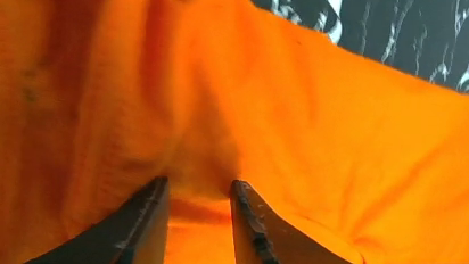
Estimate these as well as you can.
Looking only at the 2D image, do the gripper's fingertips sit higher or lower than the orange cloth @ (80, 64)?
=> lower
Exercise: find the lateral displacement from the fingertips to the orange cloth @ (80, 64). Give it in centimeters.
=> left by 3.0 centimeters
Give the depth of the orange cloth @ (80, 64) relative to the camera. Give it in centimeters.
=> 11.6 centimeters
